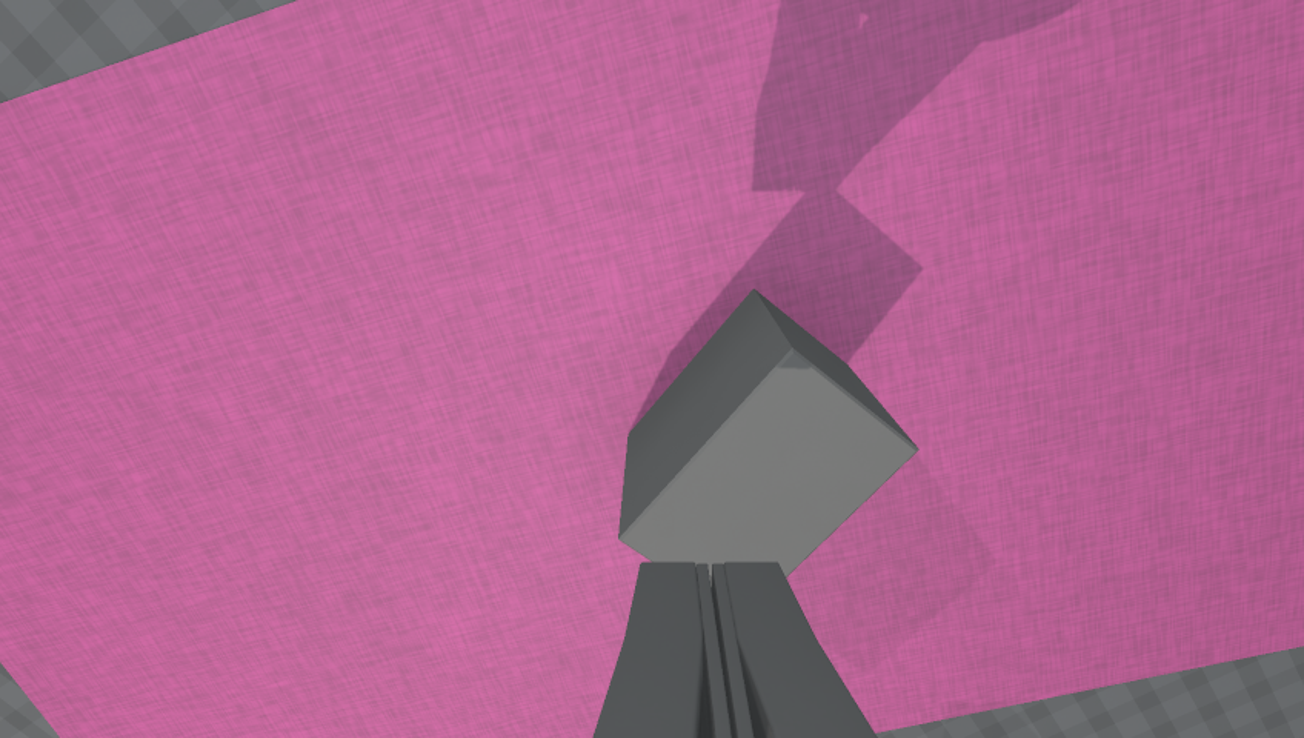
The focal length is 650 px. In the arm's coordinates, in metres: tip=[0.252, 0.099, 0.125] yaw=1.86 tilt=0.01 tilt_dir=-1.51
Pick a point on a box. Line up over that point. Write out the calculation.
Box: pixel (755, 449)
Where the gripper would land: (680, 362)
Offset right in the picture ~ 0.017 m
Offset up in the picture ~ 0.000 m
Picture right, in the arm's axes = (cos(yaw), sin(yaw)) = (cos(1.86), sin(1.86)) = (-0.285, 0.958)
Picture up, in the arm's axes = (-sin(yaw), cos(yaw)) = (-0.958, -0.285)
Move = offset right * picture right + offset up * picture up = 0.017 * (-0.285, 0.958) + 0.000 * (-0.958, -0.285) = (-0.005, 0.016) m
Target = tip + move = (0.252, 0.099) + (-0.005, 0.016) = (0.247, 0.115) m
Length of the move = sqrt((-0.005)**2 + 0.016**2) = 0.017 m
Lined up already (within 0.02 m)? 0.017 < 0.02, so yes
